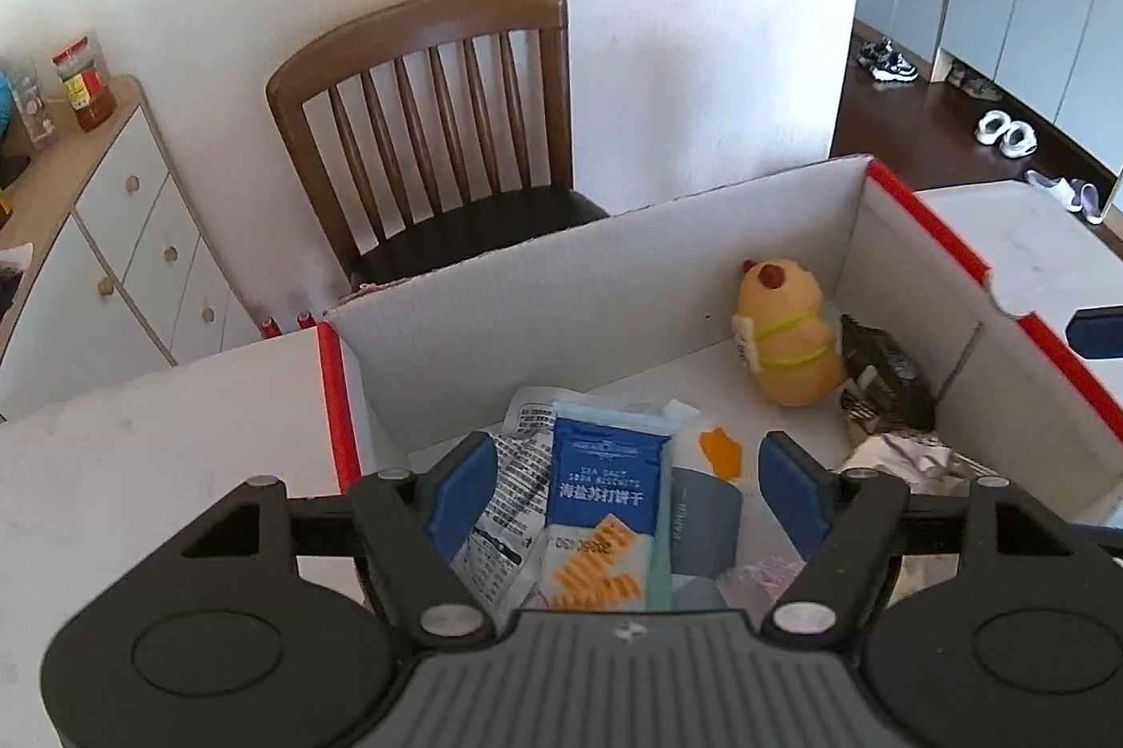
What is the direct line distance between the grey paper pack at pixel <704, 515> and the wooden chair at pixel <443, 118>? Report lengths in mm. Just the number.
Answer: 808
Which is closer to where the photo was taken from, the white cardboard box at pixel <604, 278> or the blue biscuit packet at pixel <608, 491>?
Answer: blue biscuit packet
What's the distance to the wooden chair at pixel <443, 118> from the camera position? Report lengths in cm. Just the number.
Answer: 87.8
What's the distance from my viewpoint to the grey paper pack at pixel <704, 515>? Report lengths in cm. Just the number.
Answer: 23.6
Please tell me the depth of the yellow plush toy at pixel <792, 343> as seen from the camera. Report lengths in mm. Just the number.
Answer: 281
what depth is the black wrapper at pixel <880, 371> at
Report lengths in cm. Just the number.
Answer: 26.9
